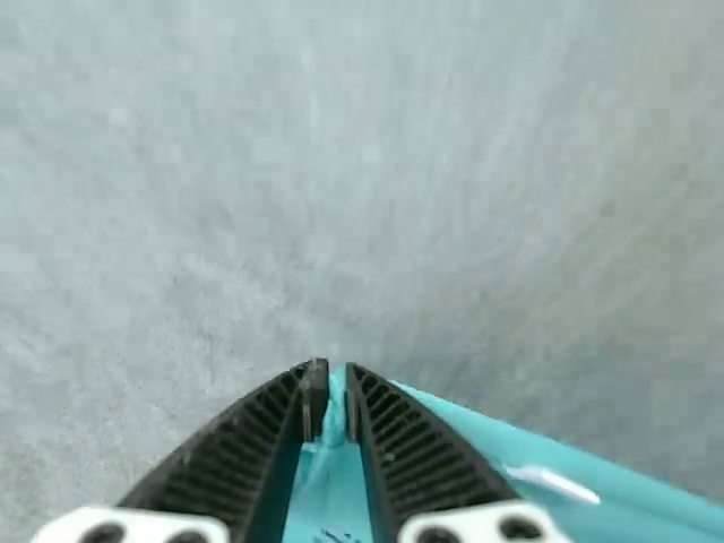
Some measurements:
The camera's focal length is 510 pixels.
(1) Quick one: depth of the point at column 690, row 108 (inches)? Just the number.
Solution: 9.5
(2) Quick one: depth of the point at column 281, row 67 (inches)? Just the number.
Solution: 9.5
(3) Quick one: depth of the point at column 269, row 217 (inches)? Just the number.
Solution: 9.7
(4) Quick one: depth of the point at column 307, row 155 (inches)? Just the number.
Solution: 9.6
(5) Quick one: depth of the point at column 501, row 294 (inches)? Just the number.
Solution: 9.8
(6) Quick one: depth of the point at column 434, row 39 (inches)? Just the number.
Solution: 9.4
